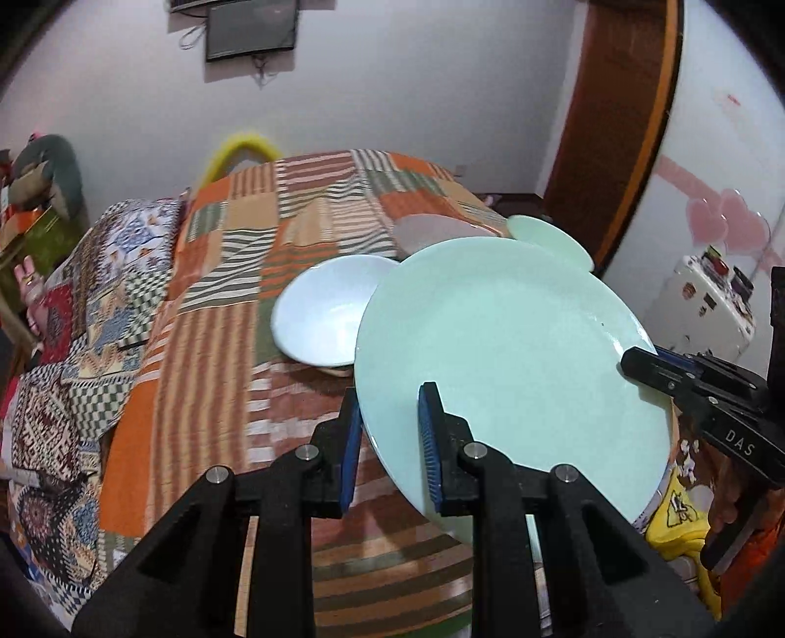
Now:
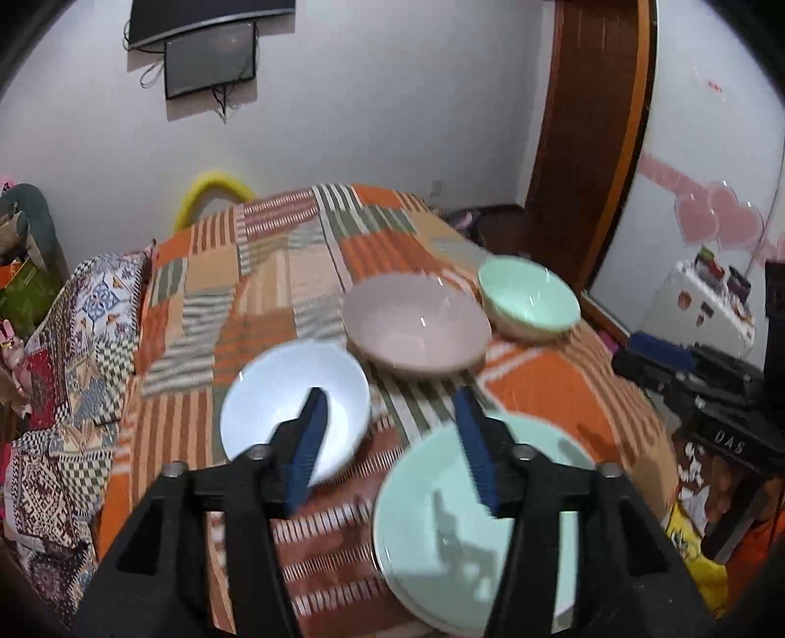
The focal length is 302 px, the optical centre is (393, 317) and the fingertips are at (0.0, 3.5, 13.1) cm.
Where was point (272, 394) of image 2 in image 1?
[323, 297]
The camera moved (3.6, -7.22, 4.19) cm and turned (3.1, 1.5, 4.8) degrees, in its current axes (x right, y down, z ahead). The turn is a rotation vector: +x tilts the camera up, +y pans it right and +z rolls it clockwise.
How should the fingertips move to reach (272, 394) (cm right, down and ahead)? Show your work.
In image 1: (323, 297)
Lens distortion: too large to triangulate
Estimated depth ≈ 27.5 cm
Right of the camera ≈ -12.1 cm
Down from the camera ≈ 7.6 cm
From the fingertips = (right, down, depth) - fingertips = (-12.1, 7.6, 27.5) - (0.0, 3.5, 13.1) = (-12.1, 4.1, 14.4) cm
Between the fingers? no
